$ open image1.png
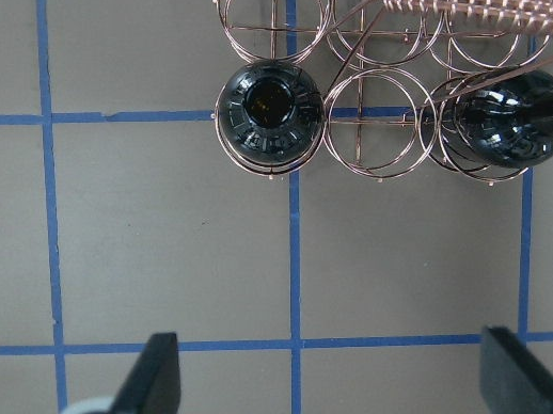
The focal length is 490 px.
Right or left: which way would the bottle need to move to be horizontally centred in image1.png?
left
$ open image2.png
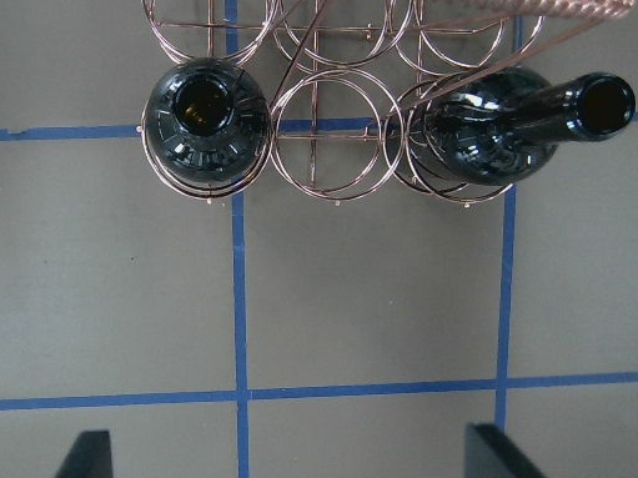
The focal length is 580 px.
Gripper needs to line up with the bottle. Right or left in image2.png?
right
